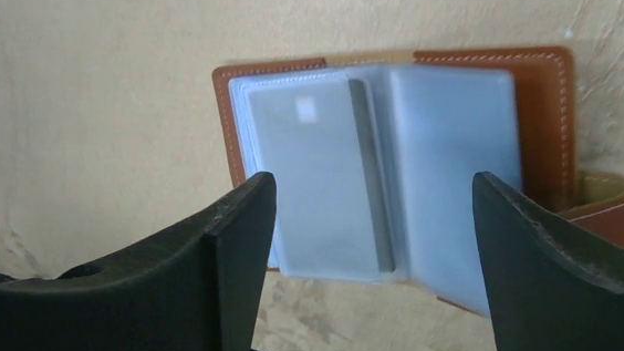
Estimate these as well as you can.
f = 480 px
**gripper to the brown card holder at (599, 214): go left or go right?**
Right.

